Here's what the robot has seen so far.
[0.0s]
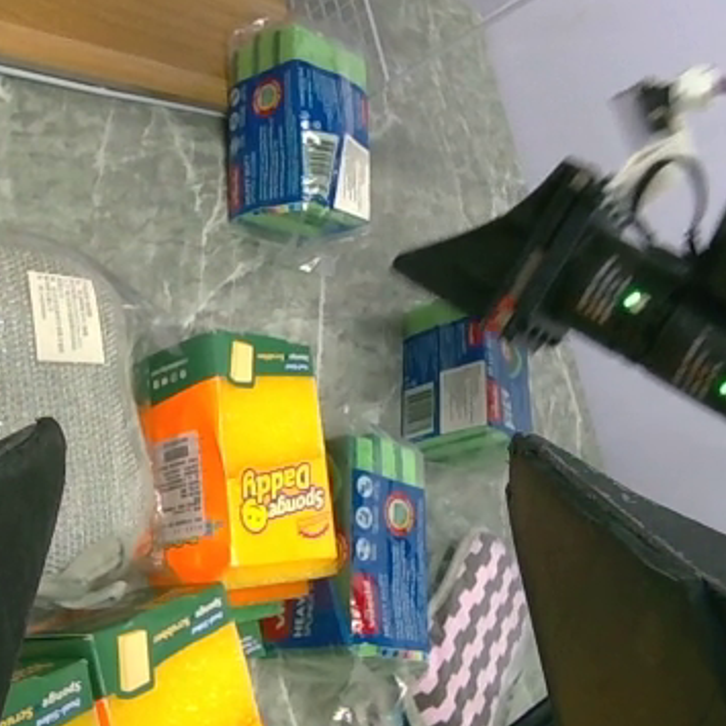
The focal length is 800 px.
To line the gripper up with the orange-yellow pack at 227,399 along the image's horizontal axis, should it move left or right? left
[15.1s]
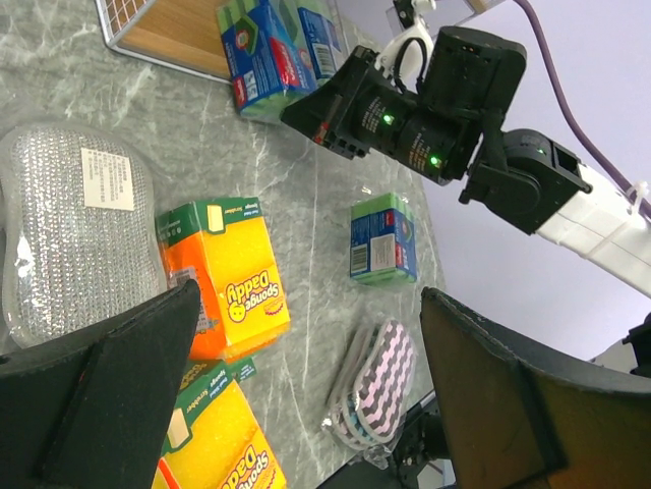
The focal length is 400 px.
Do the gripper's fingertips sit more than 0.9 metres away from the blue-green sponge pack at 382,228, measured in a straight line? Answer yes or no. No.
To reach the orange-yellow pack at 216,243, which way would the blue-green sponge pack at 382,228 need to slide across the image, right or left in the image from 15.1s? left
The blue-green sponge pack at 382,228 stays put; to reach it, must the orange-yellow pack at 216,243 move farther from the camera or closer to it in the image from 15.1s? farther
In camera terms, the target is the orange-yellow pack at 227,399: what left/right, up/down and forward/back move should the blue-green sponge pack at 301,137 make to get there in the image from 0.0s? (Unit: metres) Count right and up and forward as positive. [-0.034, -0.154, -0.103]
